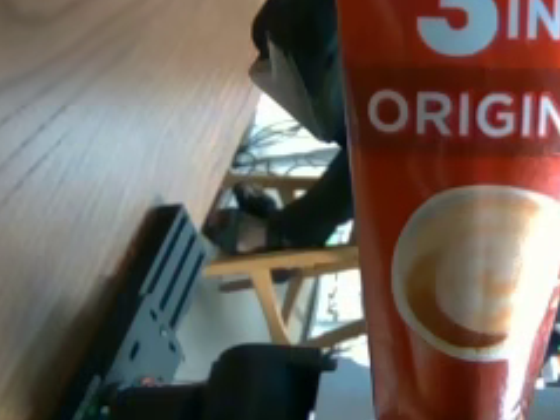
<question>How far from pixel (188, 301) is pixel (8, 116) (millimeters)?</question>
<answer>Around 207 millimeters.</answer>
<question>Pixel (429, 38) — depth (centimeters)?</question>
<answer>Around 6.3 centimeters.</answer>
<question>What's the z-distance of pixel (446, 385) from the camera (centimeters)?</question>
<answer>Around 7.0 centimeters.</answer>
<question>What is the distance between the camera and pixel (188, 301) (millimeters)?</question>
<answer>Around 637 millimeters.</answer>
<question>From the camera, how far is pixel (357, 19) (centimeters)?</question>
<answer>Around 6.6 centimeters.</answer>
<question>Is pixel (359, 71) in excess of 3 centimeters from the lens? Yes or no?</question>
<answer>Yes.</answer>
